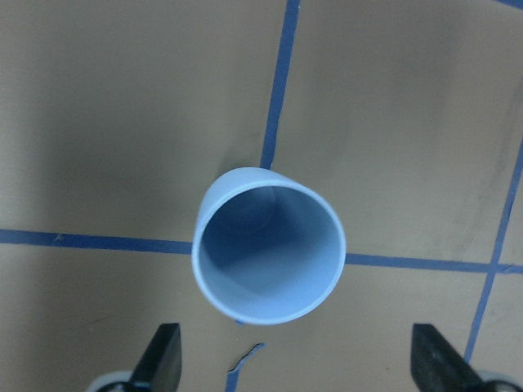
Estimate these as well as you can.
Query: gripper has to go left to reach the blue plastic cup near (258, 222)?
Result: Yes.
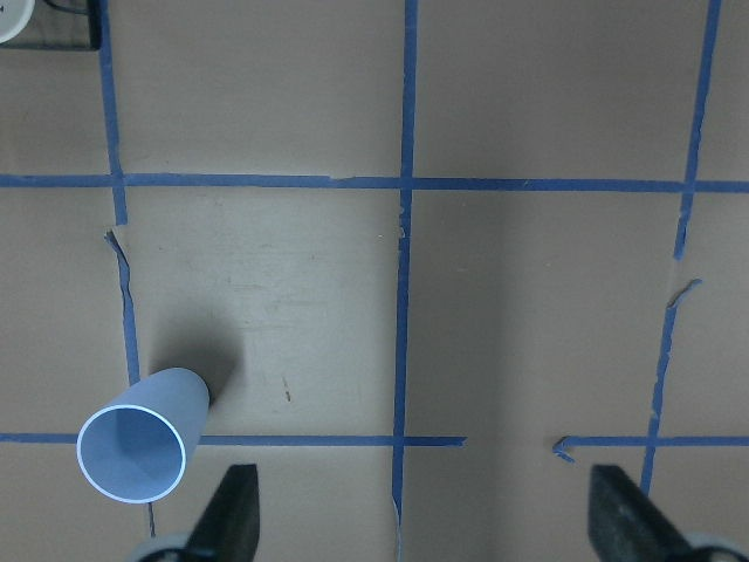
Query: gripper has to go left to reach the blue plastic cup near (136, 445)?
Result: Yes.
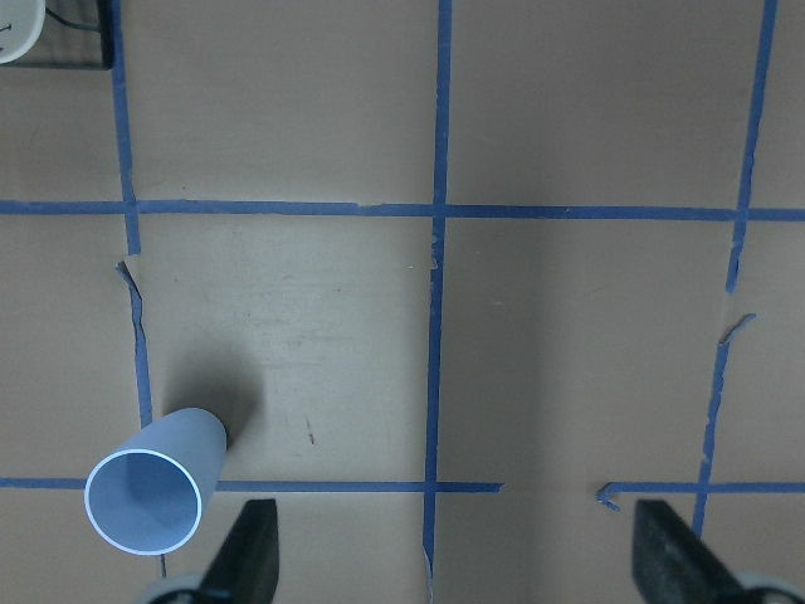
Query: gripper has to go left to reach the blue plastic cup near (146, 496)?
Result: Yes.
